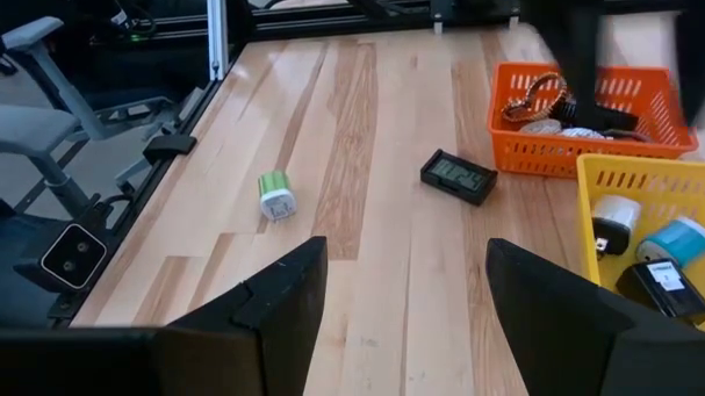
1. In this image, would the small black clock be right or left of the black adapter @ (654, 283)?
Left.
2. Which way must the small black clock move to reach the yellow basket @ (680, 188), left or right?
Right.
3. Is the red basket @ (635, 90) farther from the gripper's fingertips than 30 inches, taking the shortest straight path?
No.
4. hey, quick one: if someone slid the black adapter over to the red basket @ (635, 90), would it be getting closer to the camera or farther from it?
Farther.
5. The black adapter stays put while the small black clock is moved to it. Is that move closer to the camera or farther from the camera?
Closer.
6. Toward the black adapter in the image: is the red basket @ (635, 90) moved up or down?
Down.
